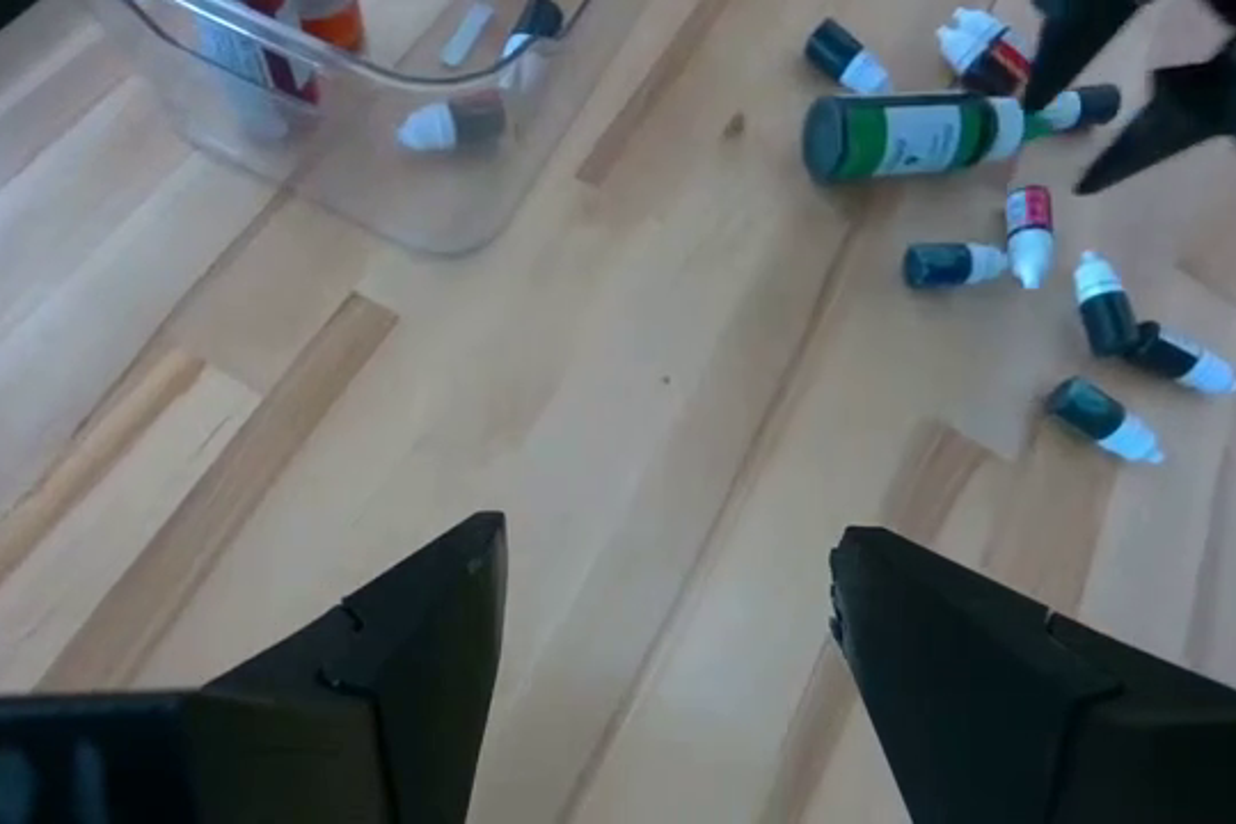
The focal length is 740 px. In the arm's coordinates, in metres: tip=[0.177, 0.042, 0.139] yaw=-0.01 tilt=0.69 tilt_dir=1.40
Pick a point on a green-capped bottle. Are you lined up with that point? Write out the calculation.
Green-capped bottle: at (896, 133)
Spot straight below the gripper: (582, 619)
Gap right in the picture ≈ 0.130 m
Gap up in the picture ≈ 0.200 m
Picture right, in the arm's axes = (cos(yaw), sin(yaw)) = (cos(-0.01), sin(-0.01)) = (1.000, -0.010)
Picture up, in the arm's axes = (-sin(yaw), cos(yaw)) = (0.010, 1.000)
Move = gap right × picture right + gap up × picture up = 0.130 × (1.000, -0.010) + 0.200 × (0.010, 1.000) = (0.132, 0.199) m
Goal = tip + move = (0.177, 0.042) + (0.132, 0.199) = (0.309, 0.241) m
Length of the move = √(0.132² + 0.199²) = 0.239 m
Lined up (within 0.02 m)? 0.239 ≥ 0.02, so no
